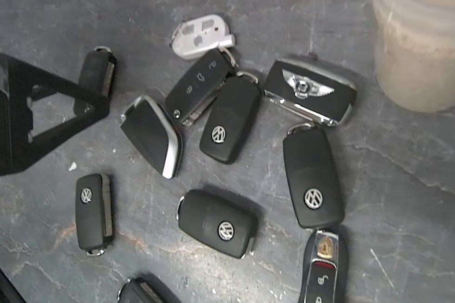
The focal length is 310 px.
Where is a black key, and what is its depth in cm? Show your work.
Position in the image: (237, 101)
Endpoints: (211, 108), (251, 124)
Size in the image = √((251 - 211)² + (124 - 108)²) = 43 px
True size ≈ 3.5 cm
Distance from the camera = focal length × true size / size in the image = 310 × 3.5 / 43 = 25.2 cm
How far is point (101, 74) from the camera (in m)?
0.305
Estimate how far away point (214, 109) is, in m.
0.248
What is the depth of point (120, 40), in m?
0.323
